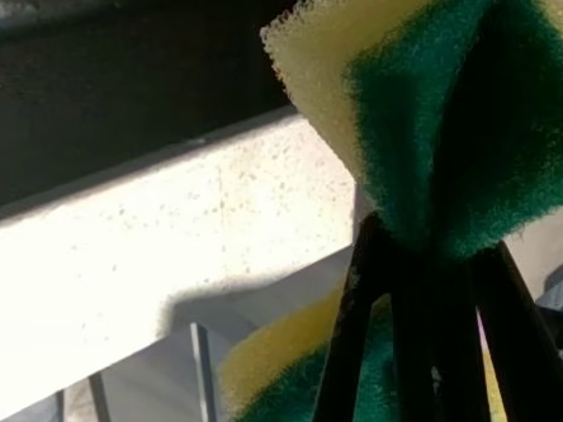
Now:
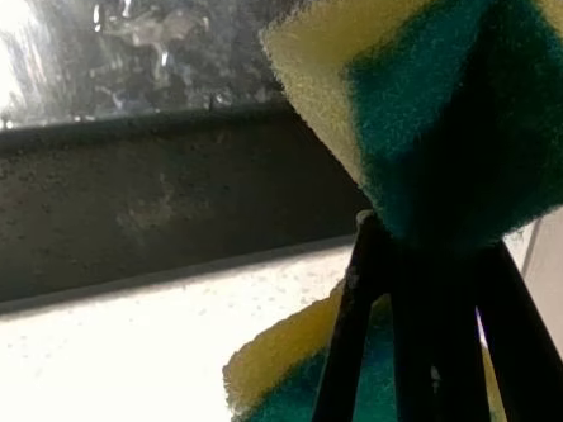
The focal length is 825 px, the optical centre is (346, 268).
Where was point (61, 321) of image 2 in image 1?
out of view
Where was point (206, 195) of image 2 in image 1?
out of view
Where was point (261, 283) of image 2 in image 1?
[20, 237]
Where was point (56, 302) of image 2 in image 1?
out of view
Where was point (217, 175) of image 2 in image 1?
out of view
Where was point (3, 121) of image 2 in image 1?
out of view
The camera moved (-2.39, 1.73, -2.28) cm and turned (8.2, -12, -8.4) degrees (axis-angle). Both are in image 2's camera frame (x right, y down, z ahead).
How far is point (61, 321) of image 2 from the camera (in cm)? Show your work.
Same point in image 1: out of view, so can't triangulate
Estimated depth ≈ 36.2 cm
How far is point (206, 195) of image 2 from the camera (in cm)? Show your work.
Same point in image 1: out of view, so can't triangulate
Estimated depth ≈ 47.6 cm
